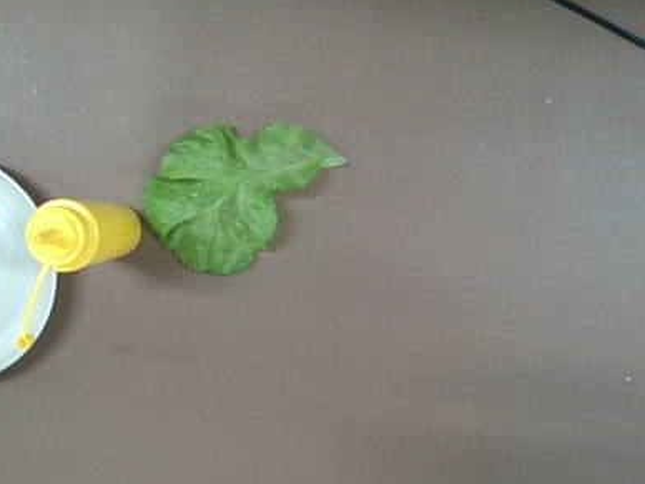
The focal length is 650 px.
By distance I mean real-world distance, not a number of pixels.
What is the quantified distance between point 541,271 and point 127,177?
365mm

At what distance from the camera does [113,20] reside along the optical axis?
0.54 m

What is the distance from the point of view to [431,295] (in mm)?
562

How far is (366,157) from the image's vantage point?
55.5cm

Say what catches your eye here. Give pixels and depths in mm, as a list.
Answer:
- yellow bottle (75, 233): 398 mm
- green lettuce leaf (228, 193): 536 mm

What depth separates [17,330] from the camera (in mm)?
540

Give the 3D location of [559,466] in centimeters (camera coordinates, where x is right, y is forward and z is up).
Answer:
(21.0, 57.4, -20.0)

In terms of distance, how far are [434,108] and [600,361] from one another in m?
0.26

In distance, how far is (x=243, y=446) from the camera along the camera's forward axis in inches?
22.10

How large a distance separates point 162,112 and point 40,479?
0.35 meters

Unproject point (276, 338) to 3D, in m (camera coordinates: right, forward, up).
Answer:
(-0.041, 0.558, -0.085)

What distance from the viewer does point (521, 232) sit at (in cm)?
56.3

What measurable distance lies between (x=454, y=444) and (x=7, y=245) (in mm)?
428

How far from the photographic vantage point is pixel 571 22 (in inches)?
21.93

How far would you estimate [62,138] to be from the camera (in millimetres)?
543
